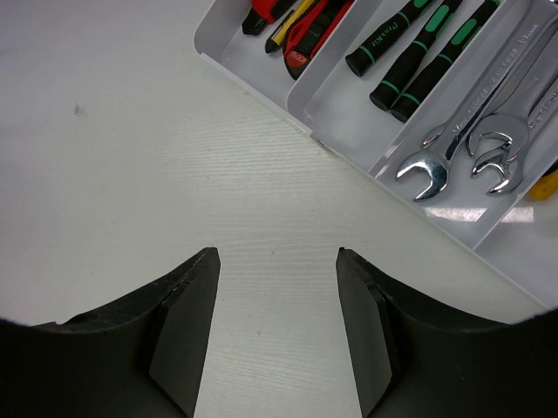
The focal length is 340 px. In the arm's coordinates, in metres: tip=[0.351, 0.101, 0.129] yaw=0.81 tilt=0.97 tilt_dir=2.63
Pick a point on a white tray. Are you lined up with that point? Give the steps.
White tray: at (508, 230)
Going straight down, the gripper lands at: (333, 245)
Offset right in the picture ~ 0.117 m
Offset up in the picture ~ 0.011 m
Picture right, in the arm's axes = (cos(yaw), sin(yaw)) = (cos(0.81), sin(0.81)) = (0.689, 0.724)
Picture up, in the arm's axes = (-sin(yaw), cos(yaw)) = (-0.724, 0.689)
Move = offset right * picture right + offset up * picture up = 0.117 * (0.689, 0.724) + 0.011 * (-0.724, 0.689) = (0.073, 0.092) m
Target = tip + move = (0.351, 0.101) + (0.073, 0.092) = (0.424, 0.193) m
Length of the move = sqrt(0.073**2 + 0.092**2) = 0.117 m
Lined up (within 0.02 m)? 0.117 >= 0.02, so no
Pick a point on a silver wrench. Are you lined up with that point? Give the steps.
Silver wrench: at (434, 158)
Going straight down, the gripper lands at: (333, 245)
Offset right in the picture ~ 0.073 m
Offset up in the picture ~ 0.060 m
Picture right, in the arm's axes = (cos(yaw), sin(yaw)) = (cos(0.81), sin(0.81)) = (0.689, 0.724)
Picture up, in the arm's axes = (-sin(yaw), cos(yaw)) = (-0.724, 0.689)
Move = offset right * picture right + offset up * picture up = 0.073 * (0.689, 0.724) + 0.060 * (-0.724, 0.689) = (0.007, 0.094) m
Target = tip + move = (0.351, 0.101) + (0.007, 0.094) = (0.358, 0.195) m
Length of the move = sqrt(0.007**2 + 0.094**2) = 0.094 m
Lined up (within 0.02 m)? 0.094 >= 0.02, so no
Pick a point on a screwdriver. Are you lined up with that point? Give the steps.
Screwdriver: at (431, 76)
Going straight down, the gripper lands at: (333, 245)
Offset right in the picture ~ 0.073 m
Offset up in the picture ~ 0.116 m
Picture right, in the arm's axes = (cos(yaw), sin(yaw)) = (cos(0.81), sin(0.81)) = (0.689, 0.724)
Picture up, in the arm's axes = (-sin(yaw), cos(yaw)) = (-0.724, 0.689)
Move = offset right * picture right + offset up * picture up = 0.073 * (0.689, 0.724) + 0.116 * (-0.724, 0.689) = (-0.034, 0.133) m
Target = tip + move = (0.351, 0.101) + (-0.034, 0.133) = (0.317, 0.234) m
Length of the move = sqrt((-0.034)**2 + 0.133**2) = 0.137 m
Lined up (within 0.02 m)? 0.137 >= 0.02, so no
